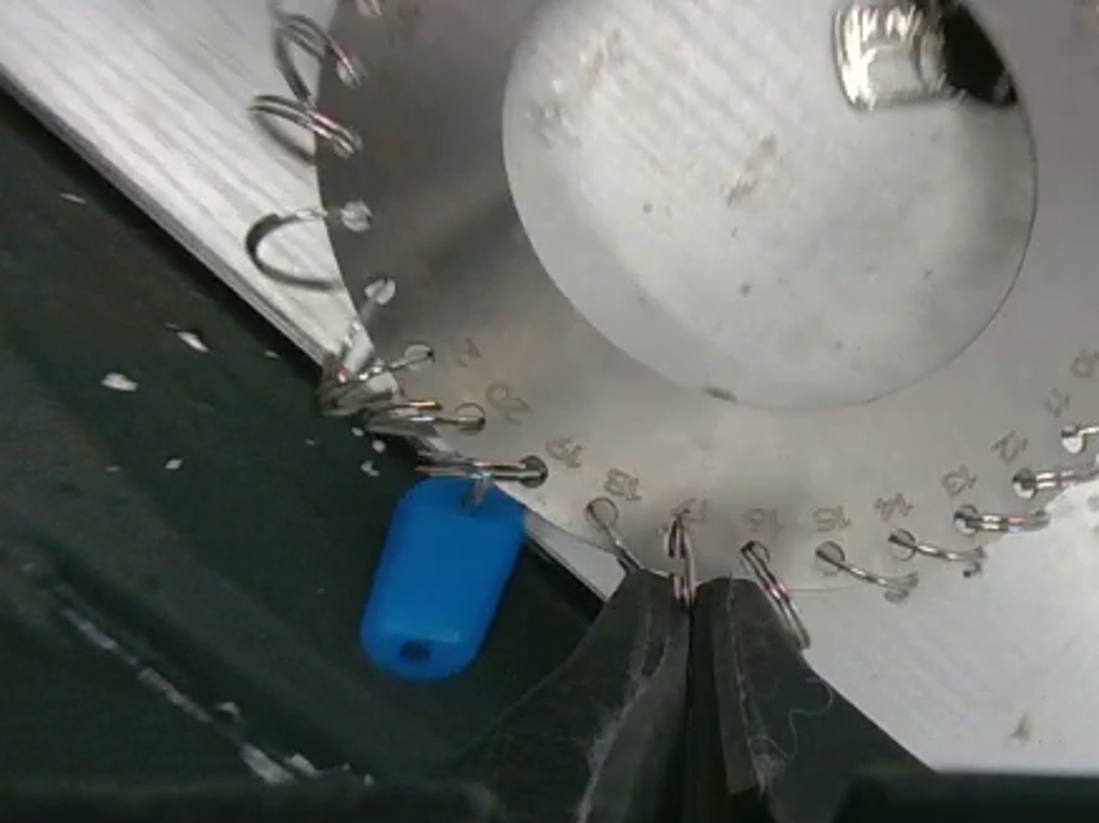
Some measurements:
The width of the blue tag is 22 mm.
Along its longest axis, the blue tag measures 38 mm.
